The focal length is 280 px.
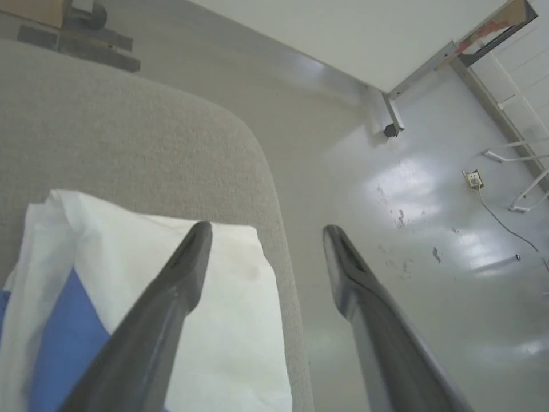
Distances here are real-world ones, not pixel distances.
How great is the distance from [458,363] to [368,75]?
120.4cm

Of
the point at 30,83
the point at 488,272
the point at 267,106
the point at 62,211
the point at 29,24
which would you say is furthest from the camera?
the point at 488,272

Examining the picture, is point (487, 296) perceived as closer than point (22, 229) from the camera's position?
No

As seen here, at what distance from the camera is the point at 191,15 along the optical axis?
88.0cm

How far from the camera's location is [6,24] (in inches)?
21.11

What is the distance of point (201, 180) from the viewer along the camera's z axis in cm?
24.6

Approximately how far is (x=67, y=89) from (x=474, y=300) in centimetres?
165.0

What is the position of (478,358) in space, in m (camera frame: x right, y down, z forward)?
(0.846, 0.633, 1.193)

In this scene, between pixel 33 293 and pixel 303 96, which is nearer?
pixel 33 293

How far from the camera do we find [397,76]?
125.1cm

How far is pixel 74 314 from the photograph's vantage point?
0.409ft

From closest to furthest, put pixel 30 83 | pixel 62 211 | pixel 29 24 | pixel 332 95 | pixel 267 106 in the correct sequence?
pixel 62 211, pixel 30 83, pixel 29 24, pixel 267 106, pixel 332 95

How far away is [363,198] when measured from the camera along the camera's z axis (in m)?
1.116

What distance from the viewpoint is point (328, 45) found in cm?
101.8

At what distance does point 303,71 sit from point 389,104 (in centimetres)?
46.0

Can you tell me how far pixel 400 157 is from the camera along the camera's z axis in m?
1.408

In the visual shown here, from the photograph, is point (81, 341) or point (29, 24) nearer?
point (81, 341)

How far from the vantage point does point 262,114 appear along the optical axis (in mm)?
939

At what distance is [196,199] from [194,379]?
0.432 feet

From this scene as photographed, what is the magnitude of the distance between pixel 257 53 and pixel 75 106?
98.2cm

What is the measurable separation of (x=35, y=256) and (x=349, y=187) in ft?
3.415

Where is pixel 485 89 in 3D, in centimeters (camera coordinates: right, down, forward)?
(215.7, -119.0, 294.5)

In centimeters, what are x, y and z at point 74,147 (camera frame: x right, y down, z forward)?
(-13.9, -4.1, 18.6)
